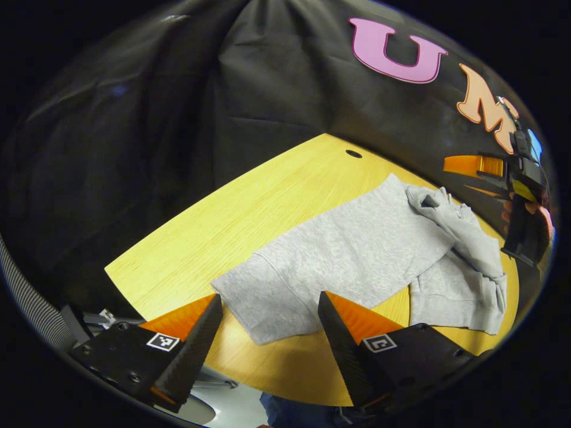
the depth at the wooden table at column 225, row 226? Roughly 22.9 centimetres
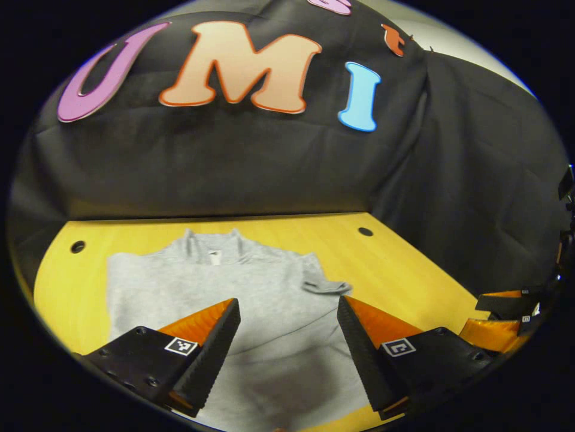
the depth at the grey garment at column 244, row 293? Roughly 30.3 centimetres
